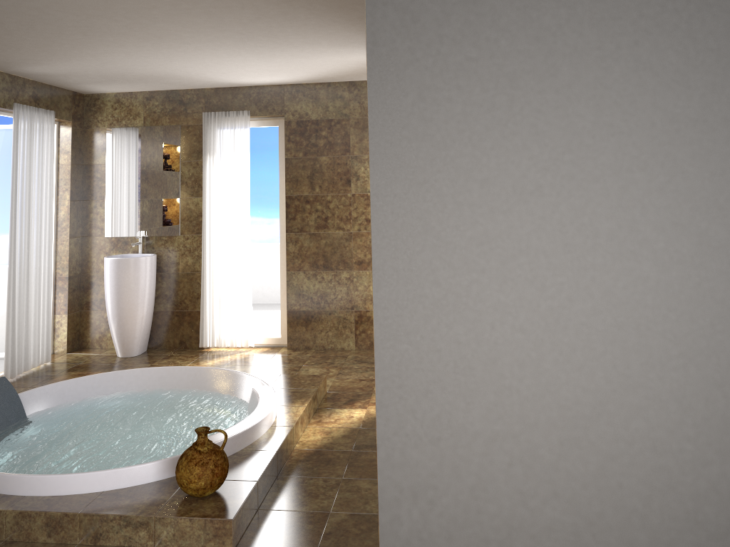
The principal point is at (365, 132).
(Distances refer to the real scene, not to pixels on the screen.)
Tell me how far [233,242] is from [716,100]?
4.79 m

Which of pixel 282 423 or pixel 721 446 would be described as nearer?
pixel 721 446

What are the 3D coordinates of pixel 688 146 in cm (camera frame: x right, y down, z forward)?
(96, 4, 182)

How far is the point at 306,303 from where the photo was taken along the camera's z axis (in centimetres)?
574

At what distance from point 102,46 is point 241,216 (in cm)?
218

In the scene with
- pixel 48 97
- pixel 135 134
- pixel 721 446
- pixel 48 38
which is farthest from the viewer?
pixel 135 134

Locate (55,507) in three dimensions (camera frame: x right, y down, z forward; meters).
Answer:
(-1.32, 1.60, 2.63)

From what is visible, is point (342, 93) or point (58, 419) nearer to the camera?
point (58, 419)

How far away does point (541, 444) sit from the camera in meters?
1.79

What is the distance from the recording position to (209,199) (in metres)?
5.92

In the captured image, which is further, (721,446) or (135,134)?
(135,134)

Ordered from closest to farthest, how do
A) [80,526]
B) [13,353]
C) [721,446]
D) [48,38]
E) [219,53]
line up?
[721,446] < [80,526] < [48,38] < [219,53] < [13,353]

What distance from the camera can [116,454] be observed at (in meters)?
3.26

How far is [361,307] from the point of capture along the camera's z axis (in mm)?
5672

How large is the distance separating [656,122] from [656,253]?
387 mm

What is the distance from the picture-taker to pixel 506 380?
71.8 inches

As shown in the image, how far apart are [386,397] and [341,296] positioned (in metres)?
3.92

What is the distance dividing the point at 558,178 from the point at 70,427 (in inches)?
132

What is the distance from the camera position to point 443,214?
6.22ft

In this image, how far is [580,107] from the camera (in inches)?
73.7

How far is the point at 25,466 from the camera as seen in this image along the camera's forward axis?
3.15 metres

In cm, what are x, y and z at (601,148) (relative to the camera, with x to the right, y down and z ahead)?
(71, 5, 185)

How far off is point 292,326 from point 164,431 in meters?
2.22
